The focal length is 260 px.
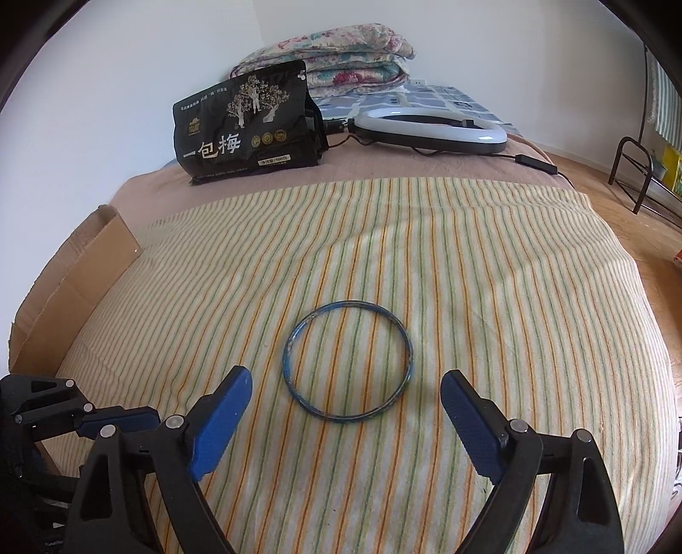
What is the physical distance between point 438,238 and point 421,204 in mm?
49

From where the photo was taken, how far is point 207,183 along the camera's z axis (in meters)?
0.34

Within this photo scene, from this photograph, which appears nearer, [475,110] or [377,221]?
[377,221]

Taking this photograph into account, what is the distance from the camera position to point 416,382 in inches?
4.83

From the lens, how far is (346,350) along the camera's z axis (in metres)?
0.14

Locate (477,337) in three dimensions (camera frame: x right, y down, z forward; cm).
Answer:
(7.5, 2.3, 13.2)

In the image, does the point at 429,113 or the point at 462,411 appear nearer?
the point at 462,411

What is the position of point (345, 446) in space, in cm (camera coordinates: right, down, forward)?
(0.1, 7.1, 10.8)

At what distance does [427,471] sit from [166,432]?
0.11m

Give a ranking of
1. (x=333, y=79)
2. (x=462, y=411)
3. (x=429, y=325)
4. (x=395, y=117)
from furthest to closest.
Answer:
(x=333, y=79), (x=395, y=117), (x=429, y=325), (x=462, y=411)

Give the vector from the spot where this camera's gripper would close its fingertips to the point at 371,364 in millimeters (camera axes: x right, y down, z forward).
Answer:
(13, -1, 3)

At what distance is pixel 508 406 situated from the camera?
10.5 cm

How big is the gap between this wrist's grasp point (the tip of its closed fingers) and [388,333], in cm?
3.1

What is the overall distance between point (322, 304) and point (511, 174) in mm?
280

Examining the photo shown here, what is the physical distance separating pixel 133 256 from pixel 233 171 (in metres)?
0.18

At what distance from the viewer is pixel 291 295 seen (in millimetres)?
168

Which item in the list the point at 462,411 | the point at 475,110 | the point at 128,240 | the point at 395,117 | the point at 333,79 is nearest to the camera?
the point at 462,411

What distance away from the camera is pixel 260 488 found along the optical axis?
9.8cm

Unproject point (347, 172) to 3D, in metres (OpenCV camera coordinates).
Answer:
(0.004, -0.143, 0.281)

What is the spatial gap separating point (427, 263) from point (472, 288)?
1.37 inches

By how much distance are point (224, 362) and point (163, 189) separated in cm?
44.9

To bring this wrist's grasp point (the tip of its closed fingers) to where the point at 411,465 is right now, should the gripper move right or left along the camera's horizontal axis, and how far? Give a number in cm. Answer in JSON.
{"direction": "right", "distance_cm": 3.0}

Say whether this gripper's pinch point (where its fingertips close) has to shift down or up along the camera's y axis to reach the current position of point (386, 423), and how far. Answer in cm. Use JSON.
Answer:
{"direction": "down", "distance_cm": 2.4}

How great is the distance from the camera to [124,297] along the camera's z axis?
200 millimetres

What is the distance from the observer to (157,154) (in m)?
0.59

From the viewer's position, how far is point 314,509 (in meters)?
0.09

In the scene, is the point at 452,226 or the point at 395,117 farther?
the point at 395,117
